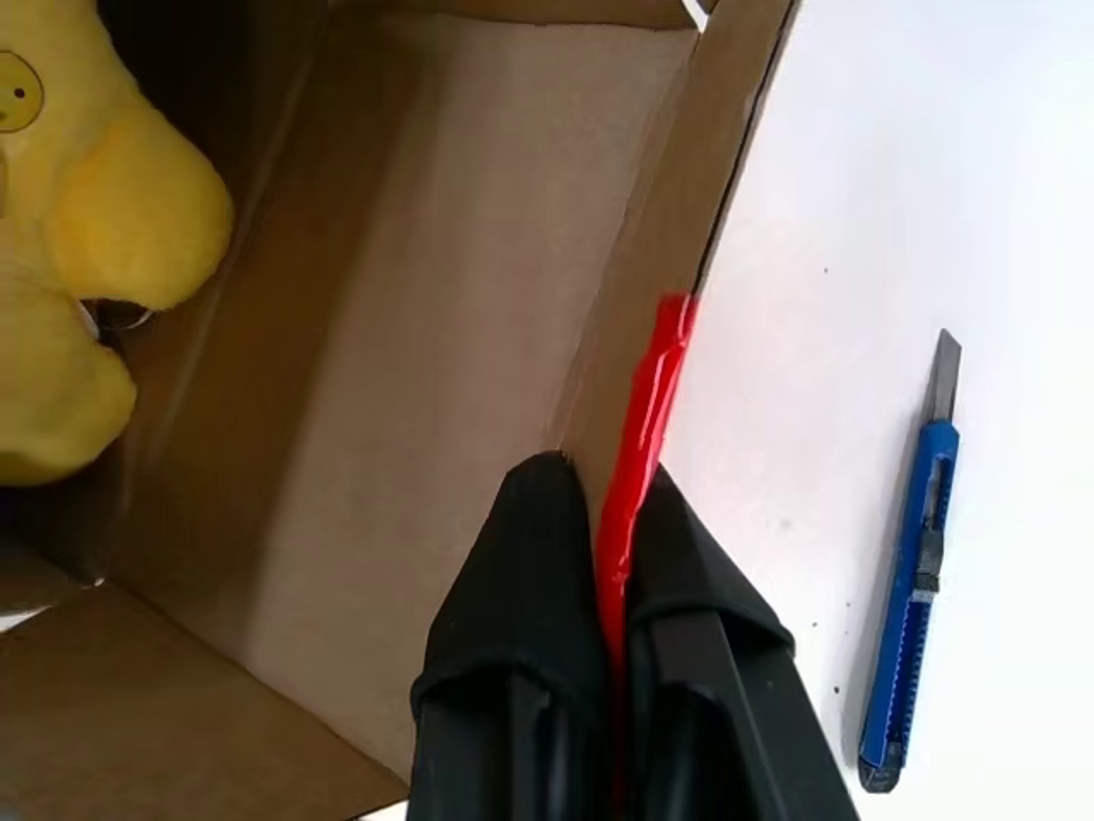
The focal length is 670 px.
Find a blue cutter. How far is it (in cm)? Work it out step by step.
Position in the image: (906, 616)
Opposite edges: (894, 559), (940, 567)
Size in pixels = √((940 - 894)² + (567 - 559)²) = 47 px
Real size ≈ 1.6 cm
Distance from the camera = focal length · real size / size in pixels = 670 · 1.6 / 47 = 22.8 cm
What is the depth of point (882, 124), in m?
0.232
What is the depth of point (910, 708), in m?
0.226
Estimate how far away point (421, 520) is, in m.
0.140
